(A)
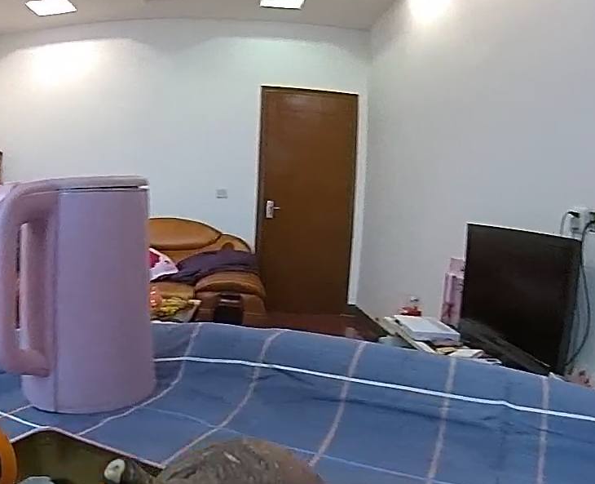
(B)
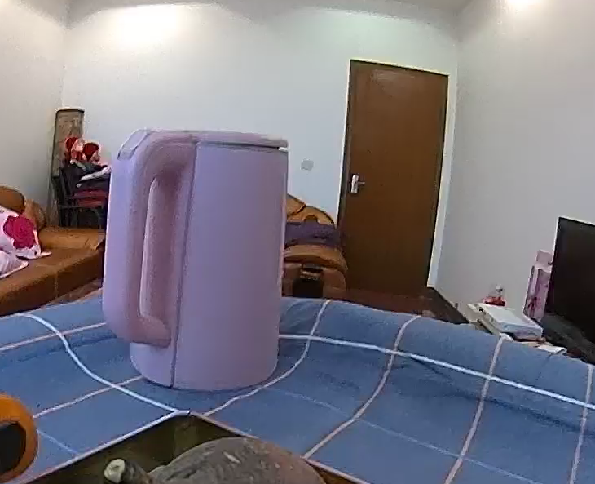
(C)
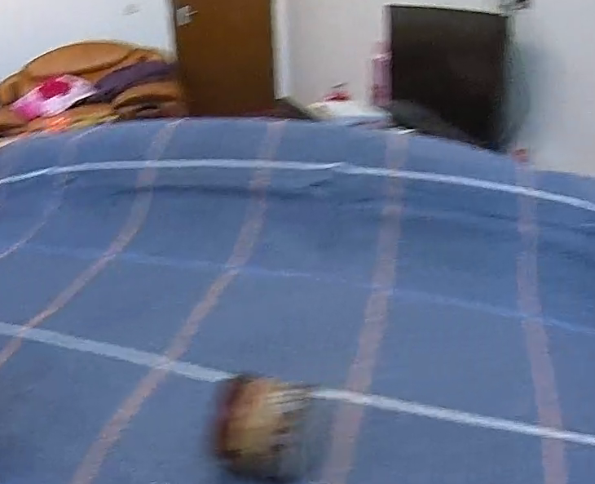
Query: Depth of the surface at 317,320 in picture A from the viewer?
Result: Looks like 13.9 ft.
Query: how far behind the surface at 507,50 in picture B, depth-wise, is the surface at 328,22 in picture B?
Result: The surface at 328,22 in picture B sits 3.8 ft further back.
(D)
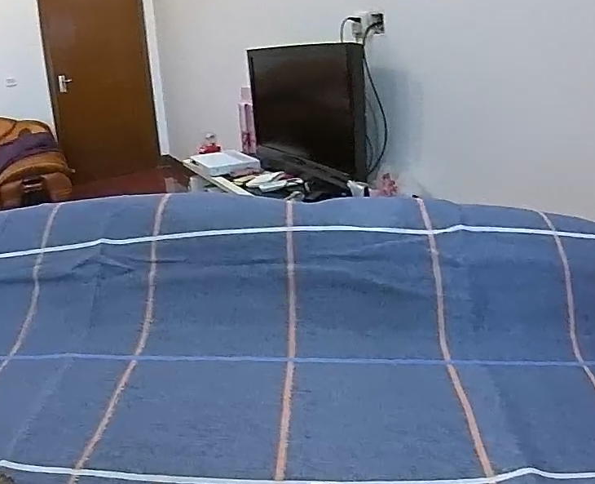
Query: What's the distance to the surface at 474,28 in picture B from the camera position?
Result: About 12.4 ft from the camera.
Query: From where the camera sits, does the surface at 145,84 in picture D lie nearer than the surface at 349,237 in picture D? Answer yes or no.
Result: No
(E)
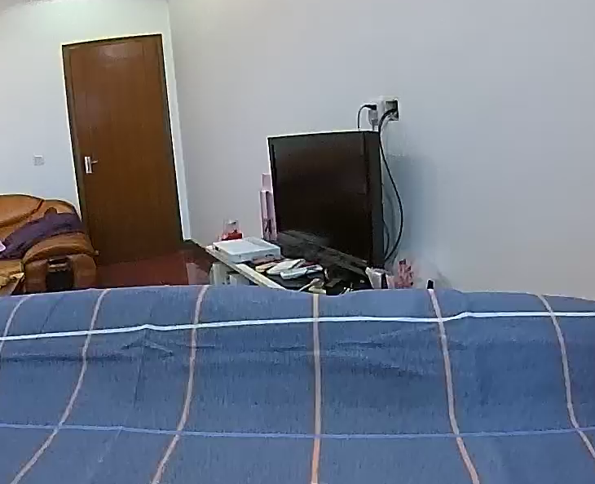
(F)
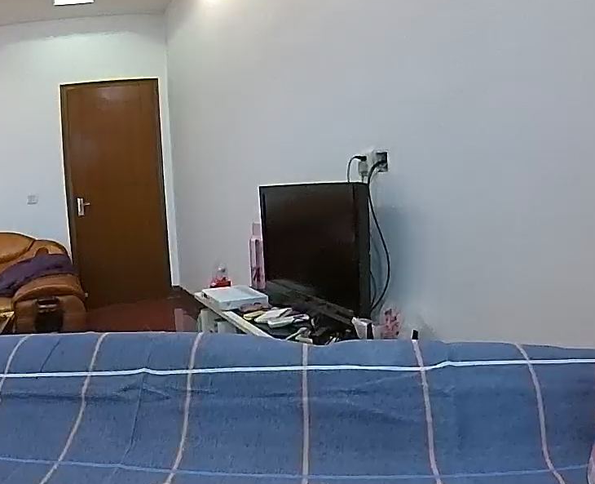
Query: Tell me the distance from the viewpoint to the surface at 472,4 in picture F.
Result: The depth is 4.1 ft.
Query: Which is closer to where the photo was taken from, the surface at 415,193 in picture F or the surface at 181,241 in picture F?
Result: The surface at 415,193 in picture F.
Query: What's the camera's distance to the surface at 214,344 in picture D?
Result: I'd say 0.9 ft.
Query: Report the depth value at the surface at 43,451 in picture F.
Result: Close to 1.0 ft.
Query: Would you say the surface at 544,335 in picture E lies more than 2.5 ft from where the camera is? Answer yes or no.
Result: No
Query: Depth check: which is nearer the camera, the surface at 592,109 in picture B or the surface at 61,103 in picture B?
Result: The closer one is the surface at 592,109 in picture B.
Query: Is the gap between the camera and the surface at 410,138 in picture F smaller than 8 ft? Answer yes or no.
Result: Yes
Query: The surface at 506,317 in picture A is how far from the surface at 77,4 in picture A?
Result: I'd say 13.2 ft.
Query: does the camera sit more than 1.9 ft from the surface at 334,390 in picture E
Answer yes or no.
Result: No
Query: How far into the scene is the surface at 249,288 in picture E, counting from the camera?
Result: Its depth is about 1.3 ft.
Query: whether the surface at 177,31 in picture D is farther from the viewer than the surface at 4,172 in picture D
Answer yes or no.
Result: Yes
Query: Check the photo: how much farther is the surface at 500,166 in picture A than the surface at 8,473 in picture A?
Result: Approximately 6.8 ft.
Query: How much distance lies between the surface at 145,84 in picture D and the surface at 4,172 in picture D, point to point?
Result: About 5.4 ft.
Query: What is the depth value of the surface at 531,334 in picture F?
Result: Roughly 3.8 ft from the viewpoint.
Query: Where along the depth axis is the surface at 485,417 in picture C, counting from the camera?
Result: The depth is 0.6 ft.
